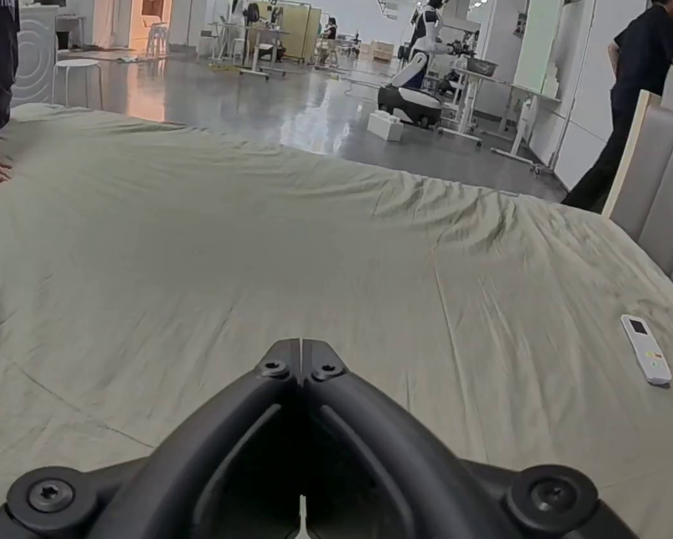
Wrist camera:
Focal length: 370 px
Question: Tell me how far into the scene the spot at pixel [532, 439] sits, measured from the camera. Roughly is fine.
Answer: 32 cm

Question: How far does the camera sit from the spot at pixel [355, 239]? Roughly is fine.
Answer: 58 cm

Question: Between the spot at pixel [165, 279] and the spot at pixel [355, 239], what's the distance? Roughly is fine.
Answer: 29 cm

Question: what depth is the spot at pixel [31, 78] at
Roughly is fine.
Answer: 168 cm

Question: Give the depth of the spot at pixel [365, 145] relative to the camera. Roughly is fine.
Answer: 279 cm

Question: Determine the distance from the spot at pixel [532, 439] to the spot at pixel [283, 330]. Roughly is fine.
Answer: 29 cm

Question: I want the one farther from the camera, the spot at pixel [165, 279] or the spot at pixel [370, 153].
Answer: the spot at pixel [370, 153]

